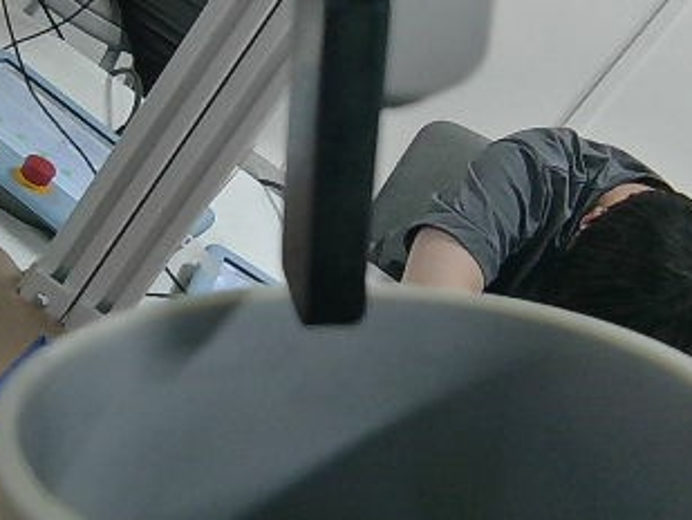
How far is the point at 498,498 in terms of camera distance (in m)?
0.149

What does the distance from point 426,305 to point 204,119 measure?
42.8 centimetres

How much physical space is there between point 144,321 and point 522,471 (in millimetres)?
56

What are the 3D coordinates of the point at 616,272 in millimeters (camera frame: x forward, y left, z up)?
(1189, -301, -13)

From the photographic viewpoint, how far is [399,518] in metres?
0.156

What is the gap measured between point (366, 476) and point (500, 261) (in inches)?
46.70

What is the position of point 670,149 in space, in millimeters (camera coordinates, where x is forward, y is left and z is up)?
(2478, -752, 260)

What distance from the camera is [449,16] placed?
121 mm

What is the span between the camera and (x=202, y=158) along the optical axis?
566mm

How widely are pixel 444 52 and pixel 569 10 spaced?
7.825 ft

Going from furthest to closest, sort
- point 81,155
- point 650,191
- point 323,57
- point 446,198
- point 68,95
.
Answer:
point 446,198
point 650,191
point 68,95
point 81,155
point 323,57

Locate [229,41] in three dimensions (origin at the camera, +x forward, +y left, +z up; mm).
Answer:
(542, 62, 116)

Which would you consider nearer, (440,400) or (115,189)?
(440,400)

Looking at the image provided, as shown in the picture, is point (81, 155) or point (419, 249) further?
point (419, 249)

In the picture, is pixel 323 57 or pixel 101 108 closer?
pixel 323 57

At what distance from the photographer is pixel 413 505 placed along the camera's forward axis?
15.5cm

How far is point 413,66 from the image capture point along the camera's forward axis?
12.3cm

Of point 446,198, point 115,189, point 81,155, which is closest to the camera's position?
point 115,189

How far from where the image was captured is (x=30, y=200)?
0.866 meters

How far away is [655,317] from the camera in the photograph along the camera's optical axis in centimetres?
116.7

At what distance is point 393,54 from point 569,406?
0.053 meters

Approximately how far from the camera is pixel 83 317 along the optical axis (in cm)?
60.6
